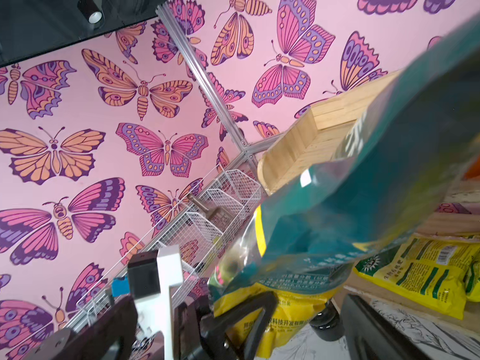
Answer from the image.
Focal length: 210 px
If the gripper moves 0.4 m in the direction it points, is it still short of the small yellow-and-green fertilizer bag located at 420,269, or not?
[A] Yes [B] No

B

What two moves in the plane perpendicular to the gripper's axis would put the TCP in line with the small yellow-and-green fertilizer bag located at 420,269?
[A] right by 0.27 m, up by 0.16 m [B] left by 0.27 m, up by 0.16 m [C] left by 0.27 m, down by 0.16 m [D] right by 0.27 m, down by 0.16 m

D

